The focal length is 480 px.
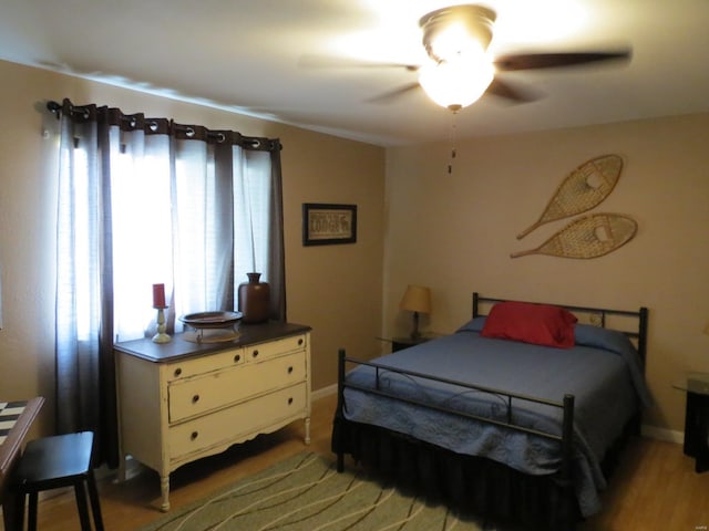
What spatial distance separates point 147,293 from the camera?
9.70 ft

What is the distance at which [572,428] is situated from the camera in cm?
213

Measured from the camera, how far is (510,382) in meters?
2.65

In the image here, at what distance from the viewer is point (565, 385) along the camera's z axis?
8.54ft

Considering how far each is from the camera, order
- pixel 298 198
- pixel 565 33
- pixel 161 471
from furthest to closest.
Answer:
1. pixel 298 198
2. pixel 161 471
3. pixel 565 33

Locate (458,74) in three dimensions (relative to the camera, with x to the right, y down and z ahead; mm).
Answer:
(378, -697, 1757)

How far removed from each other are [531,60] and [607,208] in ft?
6.15

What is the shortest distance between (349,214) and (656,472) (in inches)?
117

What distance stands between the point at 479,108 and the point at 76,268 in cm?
266

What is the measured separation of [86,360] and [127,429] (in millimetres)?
461

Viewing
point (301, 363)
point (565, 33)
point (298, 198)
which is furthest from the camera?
point (298, 198)

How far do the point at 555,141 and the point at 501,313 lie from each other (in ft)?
4.75

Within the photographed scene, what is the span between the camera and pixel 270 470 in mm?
2973

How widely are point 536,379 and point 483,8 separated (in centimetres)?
192

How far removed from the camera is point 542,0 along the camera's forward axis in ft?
5.51

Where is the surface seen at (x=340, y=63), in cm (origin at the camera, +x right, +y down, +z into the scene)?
(-7, -99, 236)

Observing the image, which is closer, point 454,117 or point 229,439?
point 229,439

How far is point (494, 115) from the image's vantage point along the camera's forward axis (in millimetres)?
3416

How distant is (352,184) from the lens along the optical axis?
4461 millimetres

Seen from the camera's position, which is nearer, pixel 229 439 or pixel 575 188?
pixel 229 439

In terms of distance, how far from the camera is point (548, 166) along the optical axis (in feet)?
12.8

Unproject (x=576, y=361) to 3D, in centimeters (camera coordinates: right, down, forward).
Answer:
(140, 61, 304)

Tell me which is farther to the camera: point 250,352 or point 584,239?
point 584,239
